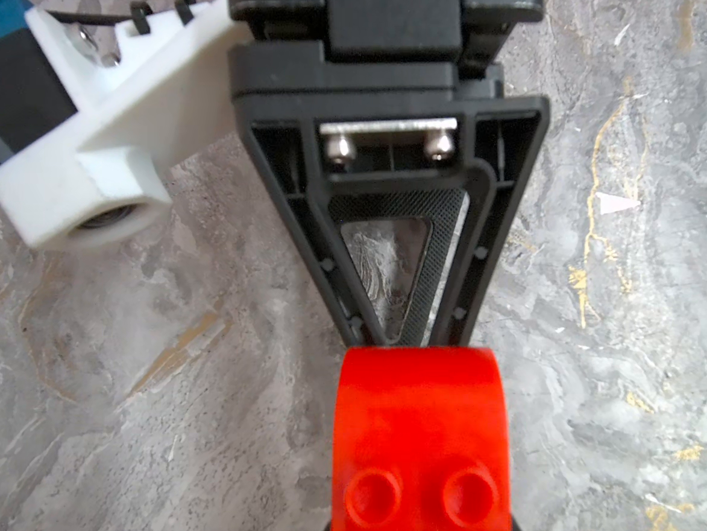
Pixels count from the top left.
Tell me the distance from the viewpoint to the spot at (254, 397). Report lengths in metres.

0.177m.

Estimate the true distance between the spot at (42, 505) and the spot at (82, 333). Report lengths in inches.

2.6in.

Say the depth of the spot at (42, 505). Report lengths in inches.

7.1in.

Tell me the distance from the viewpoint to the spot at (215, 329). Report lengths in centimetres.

18.8cm.

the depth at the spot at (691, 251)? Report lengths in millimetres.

159mm.

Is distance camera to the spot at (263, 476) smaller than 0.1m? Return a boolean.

False

